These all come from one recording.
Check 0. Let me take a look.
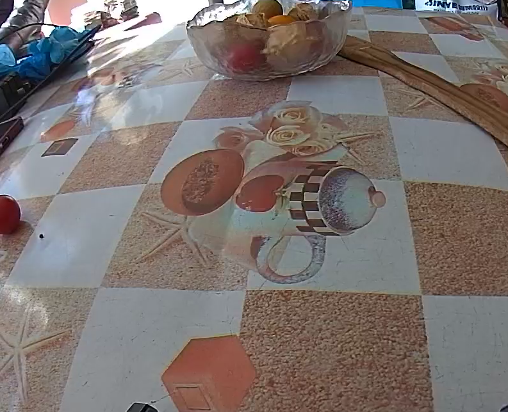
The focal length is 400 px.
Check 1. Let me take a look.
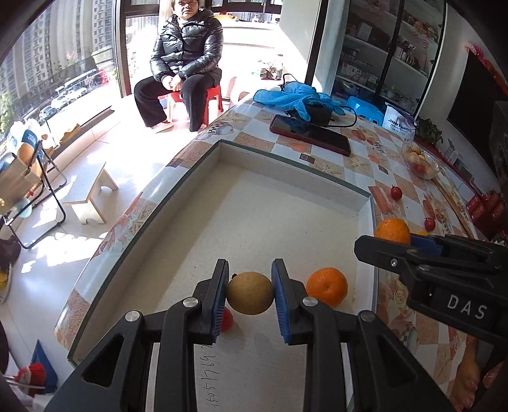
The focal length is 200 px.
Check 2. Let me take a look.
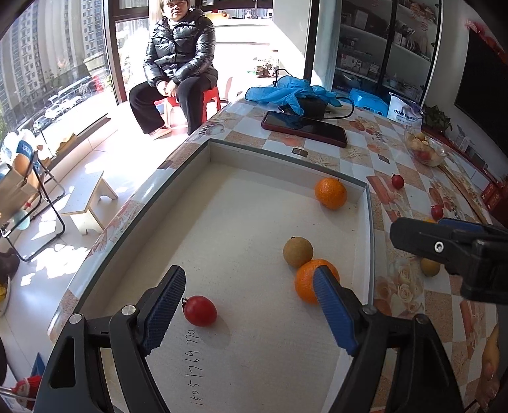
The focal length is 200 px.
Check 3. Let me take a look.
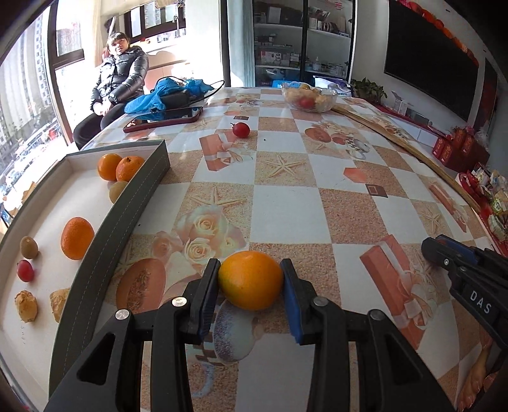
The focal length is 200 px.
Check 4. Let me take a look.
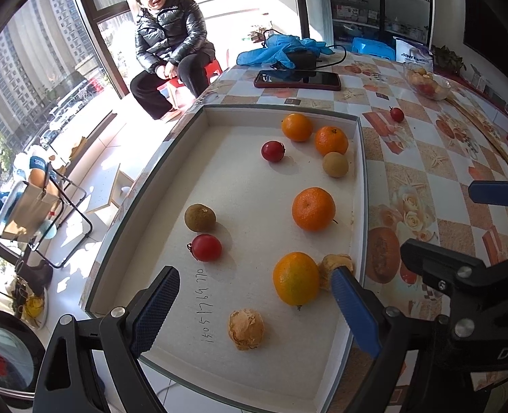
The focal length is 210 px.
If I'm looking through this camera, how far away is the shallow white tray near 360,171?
Approximately 17.4cm.
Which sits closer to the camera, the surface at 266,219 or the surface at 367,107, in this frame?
Pretty sure it's the surface at 266,219.
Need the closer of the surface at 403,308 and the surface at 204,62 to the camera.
The surface at 403,308, I think.
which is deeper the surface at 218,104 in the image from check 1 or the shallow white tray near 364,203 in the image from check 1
The surface at 218,104 in the image from check 1 is deeper.
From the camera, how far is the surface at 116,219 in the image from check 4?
About 21.5cm.
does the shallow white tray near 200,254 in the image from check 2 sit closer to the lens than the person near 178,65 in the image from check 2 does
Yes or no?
yes
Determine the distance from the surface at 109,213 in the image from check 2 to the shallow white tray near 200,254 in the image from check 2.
Looks like 97.6cm.
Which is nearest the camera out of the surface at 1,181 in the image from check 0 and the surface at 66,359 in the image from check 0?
Going with the surface at 66,359 in the image from check 0.
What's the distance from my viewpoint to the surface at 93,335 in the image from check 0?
I'd estimate 13.5cm.
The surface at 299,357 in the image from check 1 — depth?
12.4cm.
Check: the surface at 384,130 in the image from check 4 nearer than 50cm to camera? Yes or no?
yes
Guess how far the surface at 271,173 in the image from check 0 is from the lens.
The depth is 19.0cm.
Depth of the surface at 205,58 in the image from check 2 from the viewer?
Roughly 98.5cm.
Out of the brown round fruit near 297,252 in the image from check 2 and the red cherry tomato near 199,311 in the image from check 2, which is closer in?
I'd say the red cherry tomato.
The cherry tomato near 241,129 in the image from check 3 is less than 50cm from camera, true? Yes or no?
yes
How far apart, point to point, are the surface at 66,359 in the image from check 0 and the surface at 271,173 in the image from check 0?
~12.2cm
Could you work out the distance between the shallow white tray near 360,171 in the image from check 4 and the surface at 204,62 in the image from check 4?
Roughly 132.9cm in a straight line.
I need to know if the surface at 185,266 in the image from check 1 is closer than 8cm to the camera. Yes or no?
no
